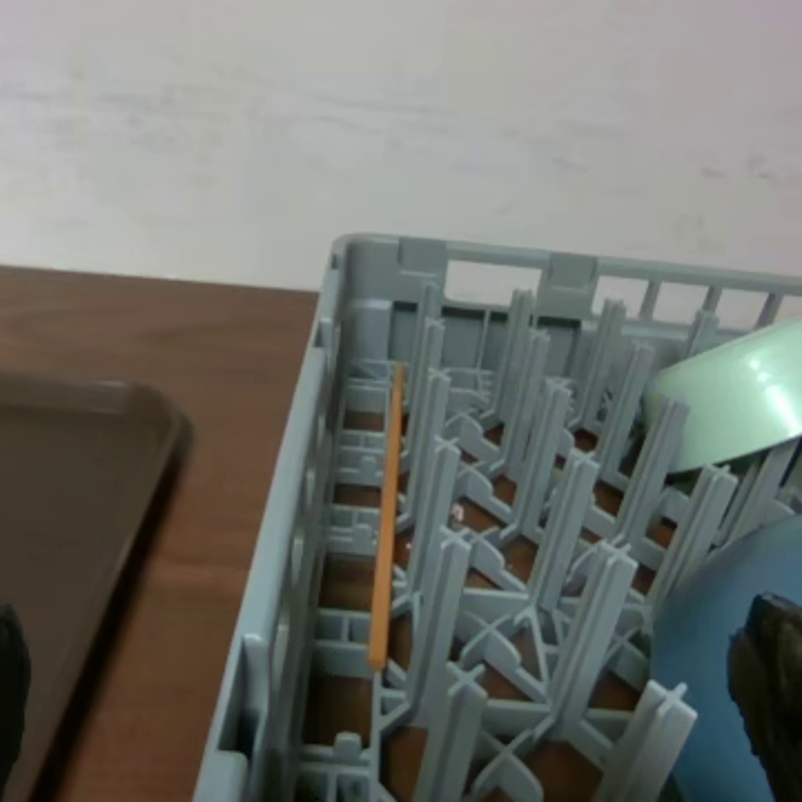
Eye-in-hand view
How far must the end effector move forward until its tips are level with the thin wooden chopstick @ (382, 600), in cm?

16.2 cm

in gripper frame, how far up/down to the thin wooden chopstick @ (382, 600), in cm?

12.6 cm down

